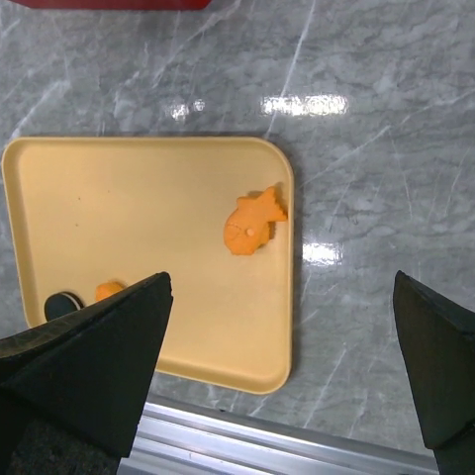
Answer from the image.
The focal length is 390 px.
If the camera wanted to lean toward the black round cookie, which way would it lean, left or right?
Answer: left
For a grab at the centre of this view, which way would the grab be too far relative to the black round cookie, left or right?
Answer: right
